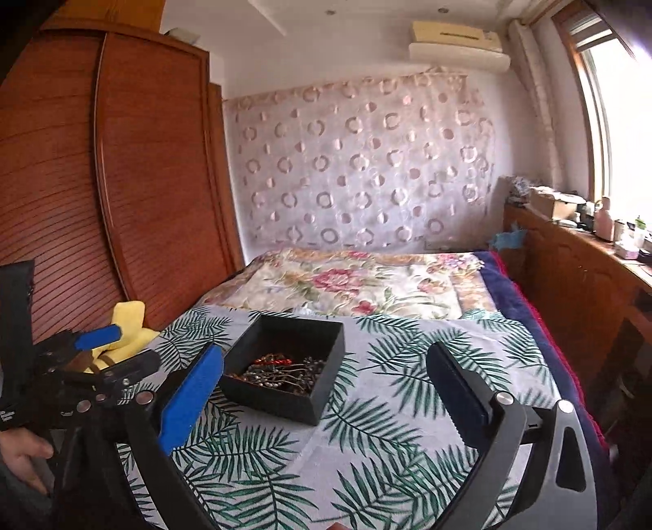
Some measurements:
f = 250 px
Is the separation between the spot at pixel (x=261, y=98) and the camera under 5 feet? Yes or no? No
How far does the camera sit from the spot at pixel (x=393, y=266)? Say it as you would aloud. Four feet
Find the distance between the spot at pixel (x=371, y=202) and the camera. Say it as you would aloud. Seven feet
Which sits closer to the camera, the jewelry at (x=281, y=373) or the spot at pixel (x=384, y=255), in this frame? The jewelry at (x=281, y=373)
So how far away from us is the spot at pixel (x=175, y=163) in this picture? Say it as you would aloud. Three feet
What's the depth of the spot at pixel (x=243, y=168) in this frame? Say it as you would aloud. Seven feet
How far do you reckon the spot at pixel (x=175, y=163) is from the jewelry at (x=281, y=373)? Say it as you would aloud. Four feet
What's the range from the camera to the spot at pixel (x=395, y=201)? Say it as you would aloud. Six feet
